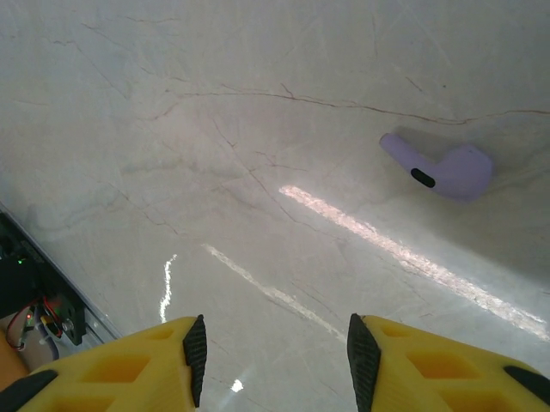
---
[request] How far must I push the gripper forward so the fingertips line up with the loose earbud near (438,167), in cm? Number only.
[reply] 2.4
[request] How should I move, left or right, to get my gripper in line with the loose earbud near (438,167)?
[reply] right
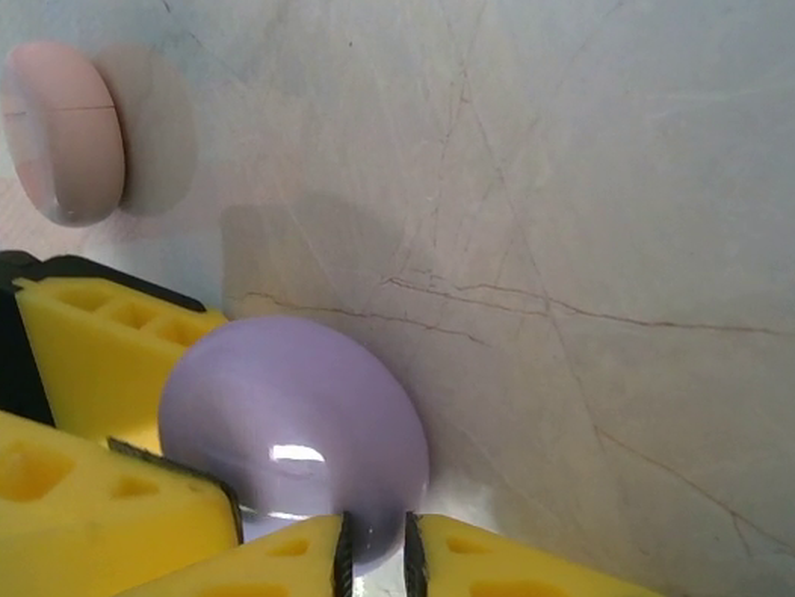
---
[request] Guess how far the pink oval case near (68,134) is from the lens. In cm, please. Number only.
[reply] 14.8
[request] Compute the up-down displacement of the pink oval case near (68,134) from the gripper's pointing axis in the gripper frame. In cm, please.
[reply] up: 5.0
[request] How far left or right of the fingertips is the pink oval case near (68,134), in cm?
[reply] left: 7.7
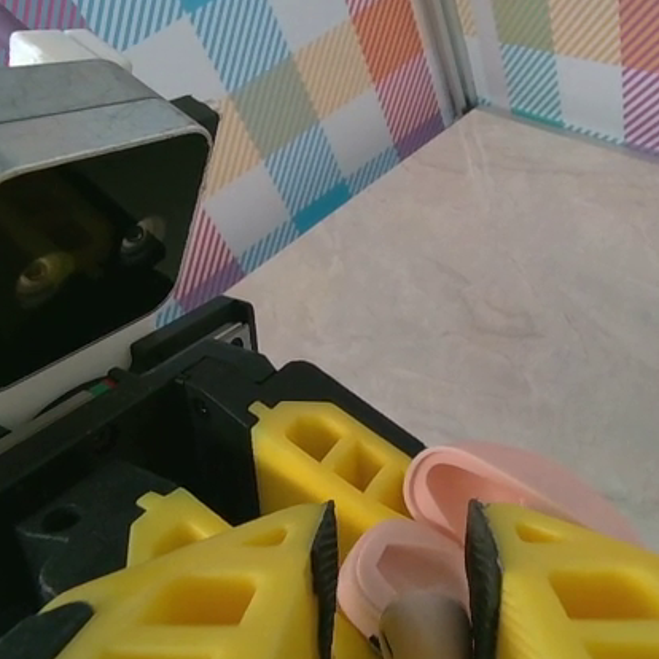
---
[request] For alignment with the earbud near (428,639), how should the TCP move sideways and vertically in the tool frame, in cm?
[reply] right: 0.4; down: 1.5
